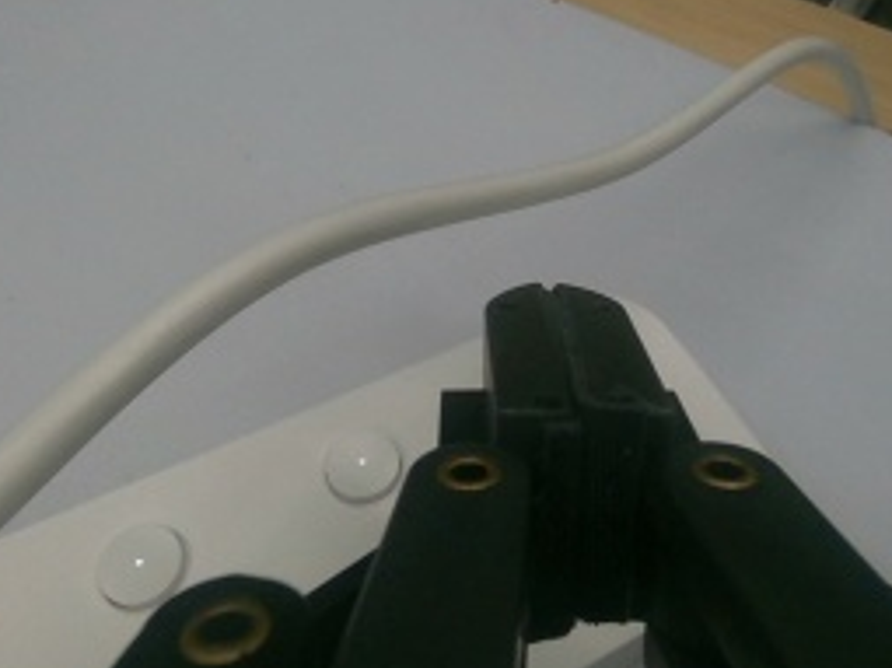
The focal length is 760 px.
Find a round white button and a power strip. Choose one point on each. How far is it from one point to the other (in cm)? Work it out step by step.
Round white button: at (141, 561), depth ≈ 13.4 cm
Power strip: at (271, 508), depth ≈ 14.2 cm
Difference in the image plane ≈ 2.2 cm
Depth difference = 14.2 − 13.4 = 0.8 cm
Distance = √(difference in the image plane² + depth difference²) = √(2.2² + 0.8²) = 2.3 cm
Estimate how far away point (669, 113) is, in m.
0.267
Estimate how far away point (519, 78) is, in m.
0.275
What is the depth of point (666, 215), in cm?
23.7
